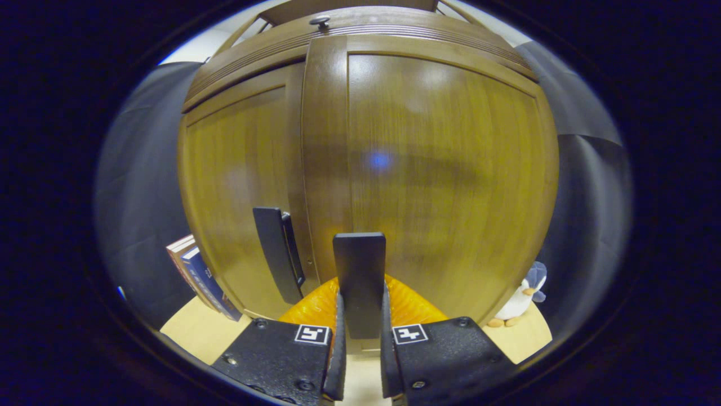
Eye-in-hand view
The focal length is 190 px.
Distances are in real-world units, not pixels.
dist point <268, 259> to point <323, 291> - 0.09 metres.
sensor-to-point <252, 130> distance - 0.15 metres.
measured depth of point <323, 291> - 0.12 metres.
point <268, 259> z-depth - 0.17 metres.
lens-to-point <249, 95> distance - 0.13 metres.
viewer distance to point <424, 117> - 0.13 metres.
